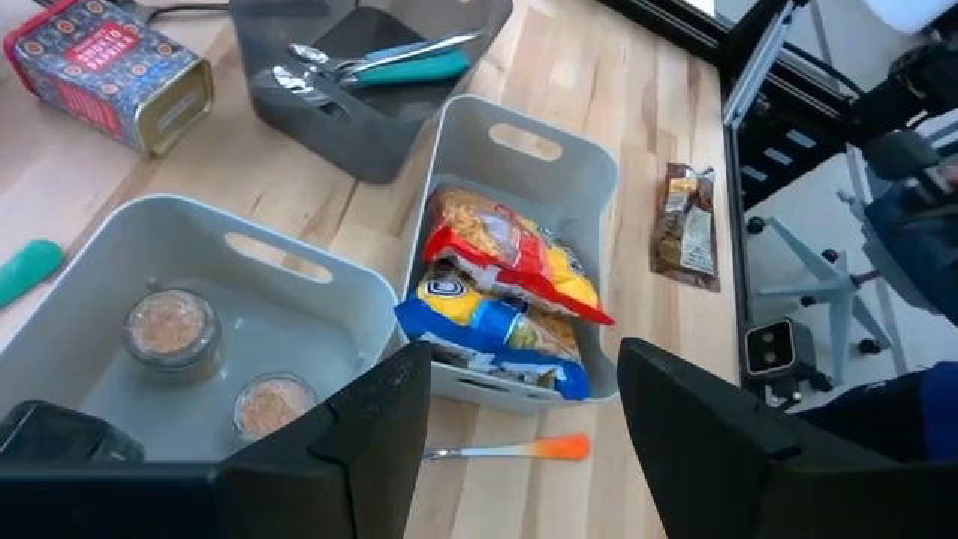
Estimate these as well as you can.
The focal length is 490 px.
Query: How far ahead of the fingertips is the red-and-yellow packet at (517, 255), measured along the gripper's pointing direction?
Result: 16.0 centimeters.
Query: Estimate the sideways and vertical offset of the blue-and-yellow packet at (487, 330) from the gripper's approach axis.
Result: 0.9 centimeters to the left and 5.4 centimeters down.
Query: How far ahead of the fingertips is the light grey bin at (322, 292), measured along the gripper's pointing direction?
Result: 15.9 centimeters.
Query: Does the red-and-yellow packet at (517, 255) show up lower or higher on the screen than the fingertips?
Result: Higher.
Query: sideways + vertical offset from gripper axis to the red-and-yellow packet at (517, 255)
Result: 0.8 centimeters to the right and 2.7 centimeters down.
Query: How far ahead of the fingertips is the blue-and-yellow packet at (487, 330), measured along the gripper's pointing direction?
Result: 12.3 centimeters.
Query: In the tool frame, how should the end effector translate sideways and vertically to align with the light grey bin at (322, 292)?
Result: 10.2 centimeters to the left and 4.9 centimeters down.
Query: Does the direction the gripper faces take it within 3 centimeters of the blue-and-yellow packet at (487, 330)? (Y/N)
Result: N.
